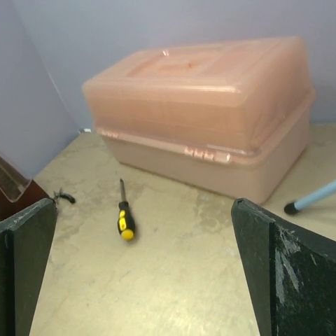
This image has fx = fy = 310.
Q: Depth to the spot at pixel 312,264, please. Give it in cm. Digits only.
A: 8.1
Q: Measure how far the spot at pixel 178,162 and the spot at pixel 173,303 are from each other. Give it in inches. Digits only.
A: 9.5
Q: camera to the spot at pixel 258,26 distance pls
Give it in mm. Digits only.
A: 605
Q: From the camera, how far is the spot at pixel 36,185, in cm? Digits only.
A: 70.0
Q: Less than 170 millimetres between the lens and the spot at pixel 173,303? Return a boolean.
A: false
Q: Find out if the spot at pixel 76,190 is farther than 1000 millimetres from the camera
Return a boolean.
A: false
